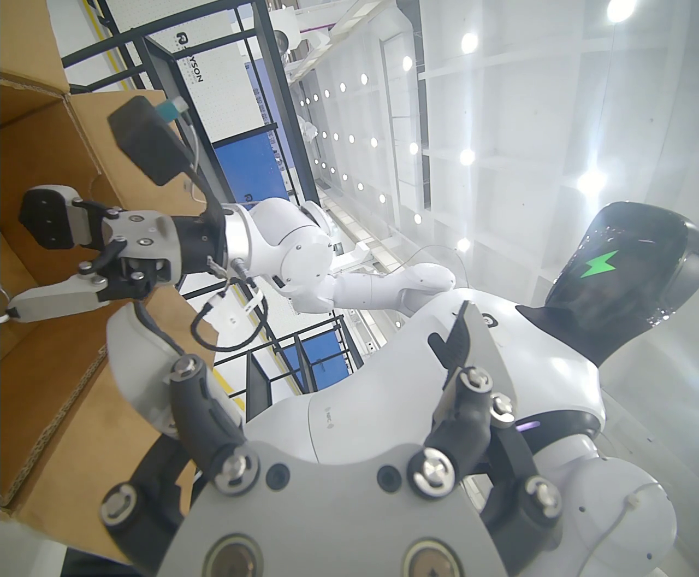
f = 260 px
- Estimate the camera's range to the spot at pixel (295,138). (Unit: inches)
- About 33.7in.
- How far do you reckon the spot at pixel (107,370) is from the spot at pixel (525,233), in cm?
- I'd say 494.3cm.
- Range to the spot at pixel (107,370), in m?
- Maybe 0.202m.
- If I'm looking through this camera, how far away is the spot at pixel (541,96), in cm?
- About 291.9cm from the camera.
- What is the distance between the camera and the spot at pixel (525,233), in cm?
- 390.9cm or so.
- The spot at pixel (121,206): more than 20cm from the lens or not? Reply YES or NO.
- YES
